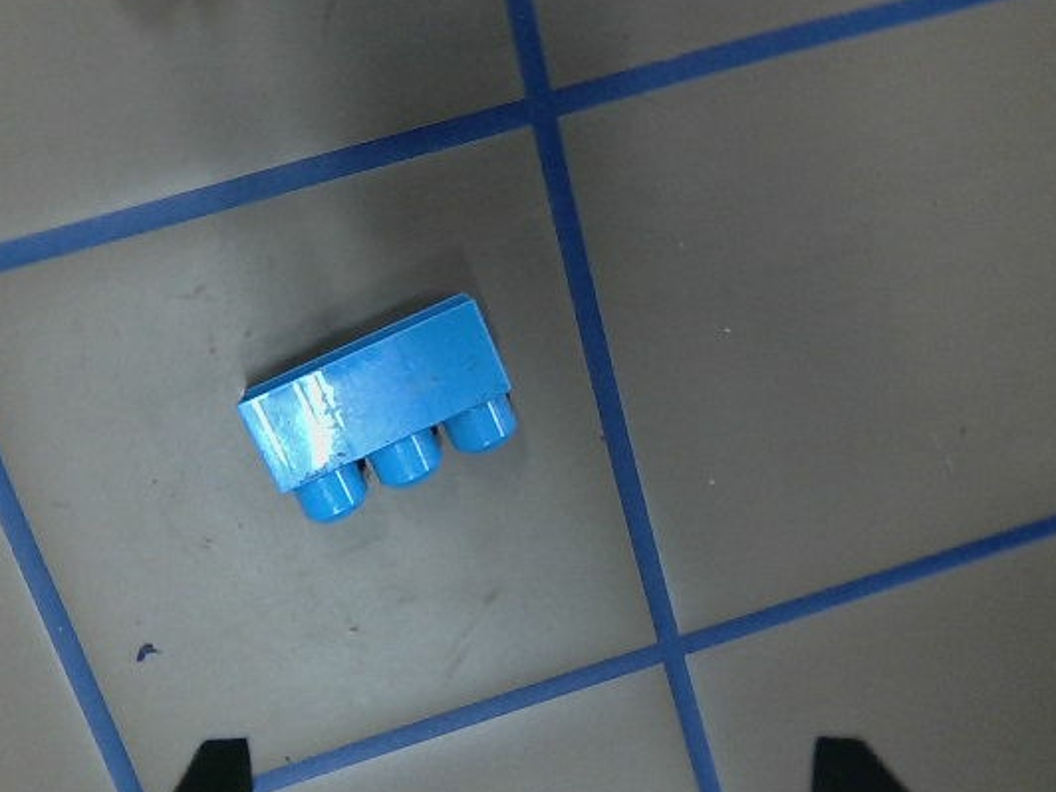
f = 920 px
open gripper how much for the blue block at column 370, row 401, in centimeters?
5.8cm
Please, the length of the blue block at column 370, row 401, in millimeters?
93mm
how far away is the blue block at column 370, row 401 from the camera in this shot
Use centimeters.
33.7cm
